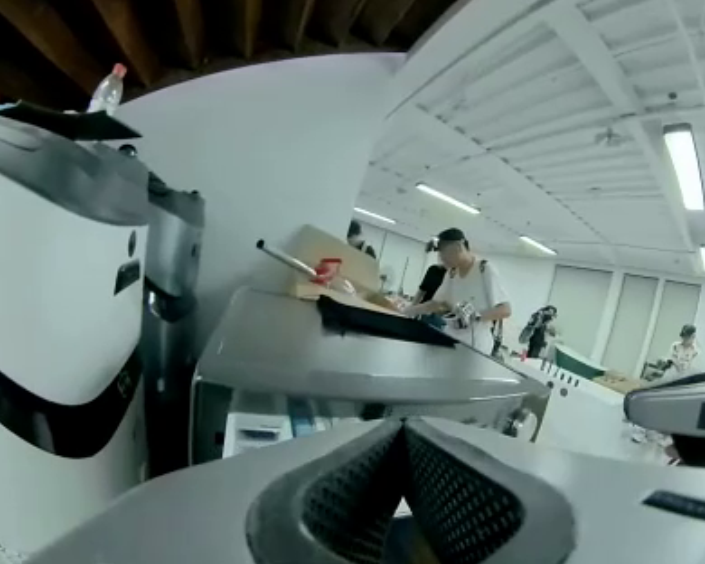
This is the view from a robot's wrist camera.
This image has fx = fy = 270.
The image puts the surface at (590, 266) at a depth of 4260 mm.
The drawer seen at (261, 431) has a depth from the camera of 268 mm.
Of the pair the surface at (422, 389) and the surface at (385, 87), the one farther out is the surface at (385, 87).
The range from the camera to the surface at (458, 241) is 1705 mm.
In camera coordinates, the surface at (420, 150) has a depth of 3131 mm.
